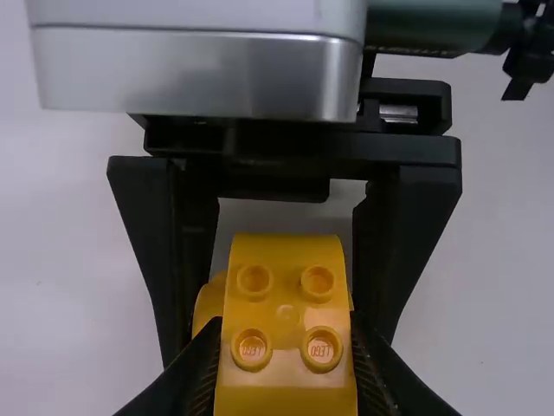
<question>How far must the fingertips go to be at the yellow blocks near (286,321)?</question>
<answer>1.1 cm</answer>
